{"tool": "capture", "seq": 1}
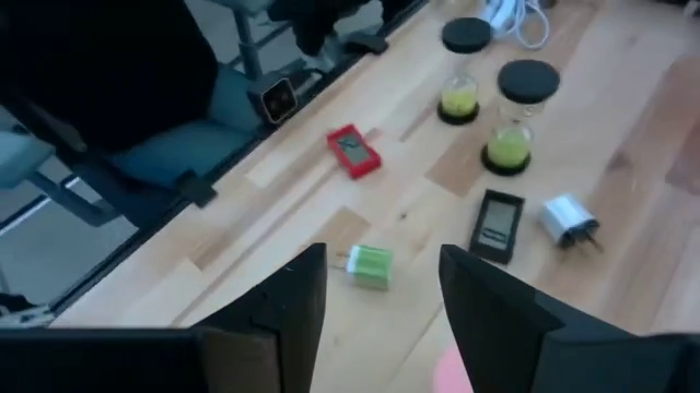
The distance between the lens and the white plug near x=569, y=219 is 28.1 cm.
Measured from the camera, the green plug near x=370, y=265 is 28.5 cm away.
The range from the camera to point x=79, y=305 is 33.9 cm.
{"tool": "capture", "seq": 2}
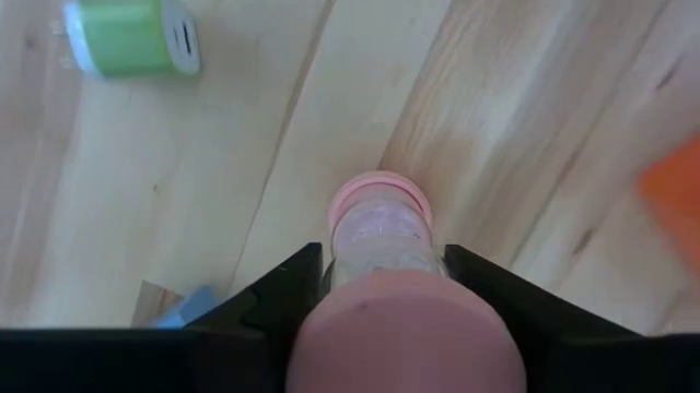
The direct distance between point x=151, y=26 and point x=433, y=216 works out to 13.6 cm.
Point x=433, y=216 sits 16.6 cm from the camera.
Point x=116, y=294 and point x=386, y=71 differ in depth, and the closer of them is point x=386, y=71.
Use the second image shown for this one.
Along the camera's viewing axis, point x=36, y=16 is 15.4 cm out.
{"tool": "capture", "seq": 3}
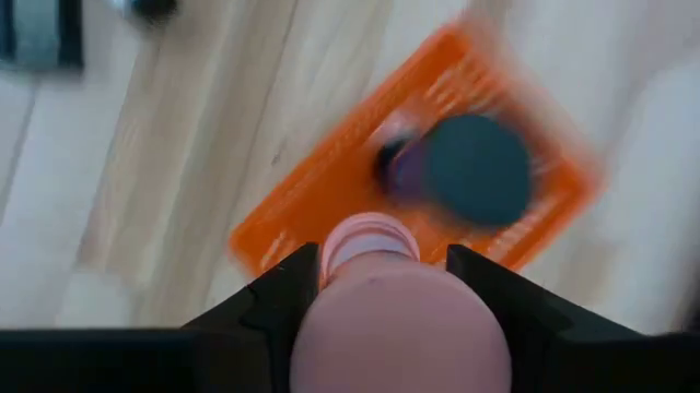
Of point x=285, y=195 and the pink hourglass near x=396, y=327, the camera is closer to the pink hourglass near x=396, y=327.
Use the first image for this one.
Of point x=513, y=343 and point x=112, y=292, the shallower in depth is point x=513, y=343.
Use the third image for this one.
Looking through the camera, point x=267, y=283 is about 7.7 cm away.
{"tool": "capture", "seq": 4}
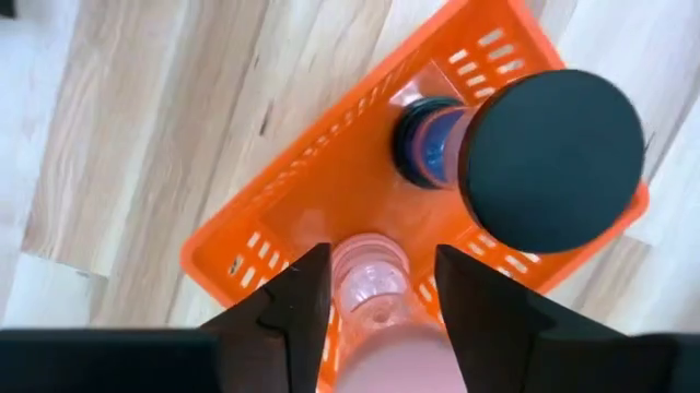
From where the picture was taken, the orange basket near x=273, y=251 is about 18.3 cm away.
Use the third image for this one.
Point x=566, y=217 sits 17.4 cm from the camera.
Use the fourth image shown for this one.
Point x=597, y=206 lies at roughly 8.9 cm from the camera.
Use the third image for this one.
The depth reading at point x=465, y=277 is 9.0 cm.
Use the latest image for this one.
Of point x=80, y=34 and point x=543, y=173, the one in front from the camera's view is point x=543, y=173.
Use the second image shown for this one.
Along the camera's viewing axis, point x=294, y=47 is 15.1 cm out.
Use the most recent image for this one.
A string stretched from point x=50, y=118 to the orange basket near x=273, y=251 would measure 12.2 cm.
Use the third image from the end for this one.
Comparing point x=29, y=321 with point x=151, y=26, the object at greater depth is point x=29, y=321.
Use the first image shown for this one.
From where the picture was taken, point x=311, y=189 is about 37.4 cm away.
